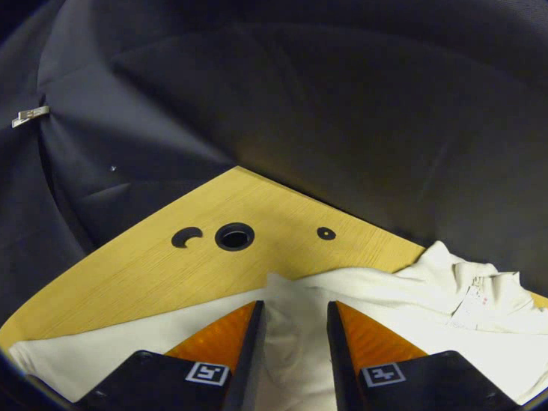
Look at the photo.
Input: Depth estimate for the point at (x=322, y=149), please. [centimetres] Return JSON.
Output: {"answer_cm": 25.6}
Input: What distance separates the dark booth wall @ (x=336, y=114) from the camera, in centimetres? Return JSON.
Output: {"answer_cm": 20.1}
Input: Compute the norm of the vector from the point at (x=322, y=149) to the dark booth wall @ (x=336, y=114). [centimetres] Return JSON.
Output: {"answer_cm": 6.0}
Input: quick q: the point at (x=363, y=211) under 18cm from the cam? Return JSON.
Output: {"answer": false}
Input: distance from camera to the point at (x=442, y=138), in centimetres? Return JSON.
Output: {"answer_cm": 14.9}
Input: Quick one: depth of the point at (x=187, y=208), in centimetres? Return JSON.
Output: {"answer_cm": 37.7}
